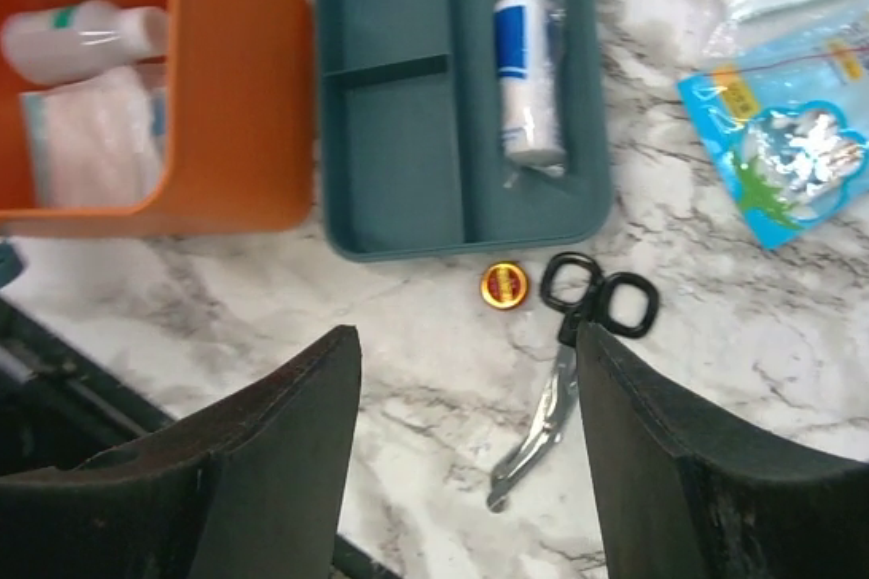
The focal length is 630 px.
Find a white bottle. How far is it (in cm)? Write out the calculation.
Pixel: (58, 46)
Opposite edges: (78, 4), (91, 75)
Size in pixels = √((91 - 78)² + (75 - 4)²) = 72 px
Actual size ≈ 4.1 cm
Depth = focal length × actual size / size in pixels = 630 × 4.1 / 72 = 35.9 cm
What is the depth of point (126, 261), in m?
0.409
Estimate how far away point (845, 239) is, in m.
0.303
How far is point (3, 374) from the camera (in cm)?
43.0
